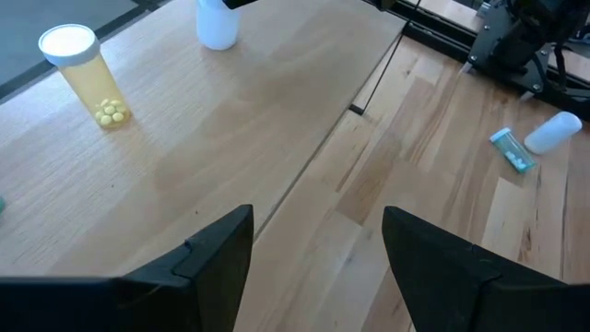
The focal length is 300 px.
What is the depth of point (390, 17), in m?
0.311
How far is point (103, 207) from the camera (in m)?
0.177
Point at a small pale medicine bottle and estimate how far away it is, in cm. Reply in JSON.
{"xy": [68, 41], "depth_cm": 15.5}
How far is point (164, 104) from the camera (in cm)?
21.9
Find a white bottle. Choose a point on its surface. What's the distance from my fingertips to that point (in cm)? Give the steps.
Where the fingertips would meet: pixel (324, 220), depth ≈ 11.0 cm
White bottle: pixel (562, 125), depth ≈ 39.5 cm
Forward = object depth − fingertip depth = 39.5 − 11.0 = 28.5 cm
Right of the fingertips ≈ 34.6 cm
Down from the fingertips ≈ -7.6 cm
Distance = √(forward² + right² + down²) = √(28.5² + 34.6² + (-7.6)²) = 45.5 cm
